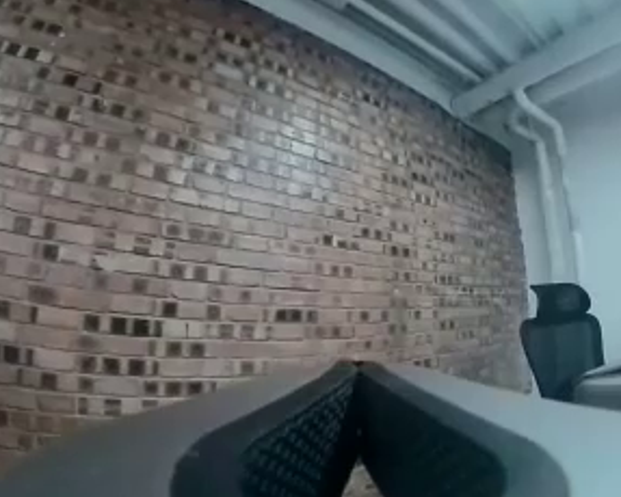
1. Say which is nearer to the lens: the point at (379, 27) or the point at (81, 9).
The point at (81, 9)
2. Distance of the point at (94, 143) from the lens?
Roughly 0.91m
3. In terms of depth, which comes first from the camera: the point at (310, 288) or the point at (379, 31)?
The point at (310, 288)
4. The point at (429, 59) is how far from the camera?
Roughly 1.88m
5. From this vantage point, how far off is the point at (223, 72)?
Roughly 1.16m
